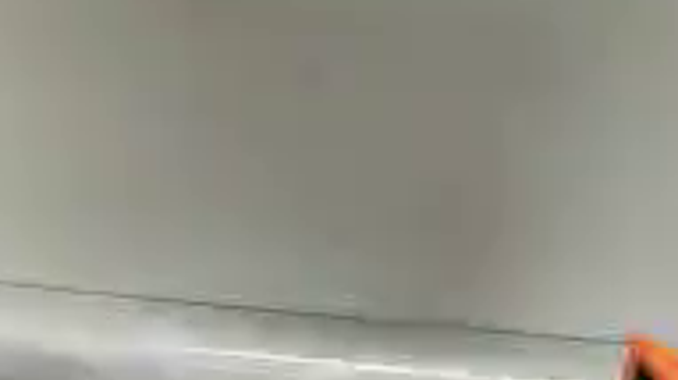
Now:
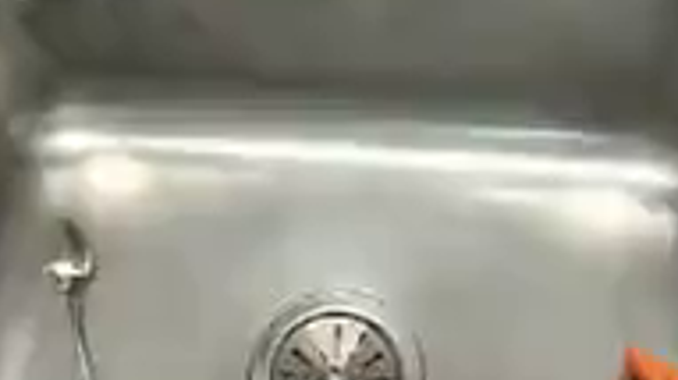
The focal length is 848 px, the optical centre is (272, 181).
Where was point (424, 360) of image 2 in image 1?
out of view
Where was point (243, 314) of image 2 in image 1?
out of view
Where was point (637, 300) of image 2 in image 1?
out of view
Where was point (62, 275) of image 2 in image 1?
out of view
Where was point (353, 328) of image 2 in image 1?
out of view
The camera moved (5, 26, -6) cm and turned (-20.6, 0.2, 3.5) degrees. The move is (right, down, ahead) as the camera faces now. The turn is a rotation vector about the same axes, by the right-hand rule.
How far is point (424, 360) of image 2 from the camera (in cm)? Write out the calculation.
In image 1: out of view, so can't triangulate
Depth by eye ~ 55.5 cm
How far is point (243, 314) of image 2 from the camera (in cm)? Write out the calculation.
In image 1: out of view, so can't triangulate
Depth by eye ~ 57.7 cm
